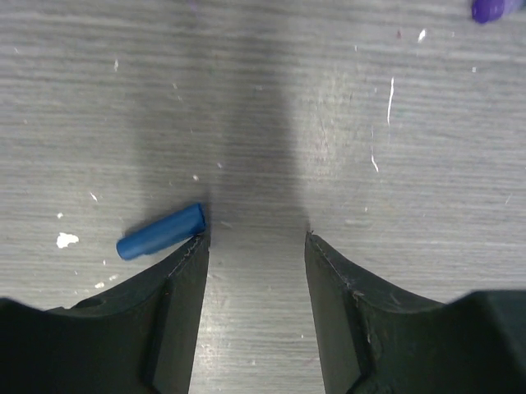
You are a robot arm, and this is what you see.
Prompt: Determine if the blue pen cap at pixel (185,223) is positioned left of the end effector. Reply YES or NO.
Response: YES.

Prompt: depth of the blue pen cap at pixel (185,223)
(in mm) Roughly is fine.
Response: It's roughly 139 mm from the lens.

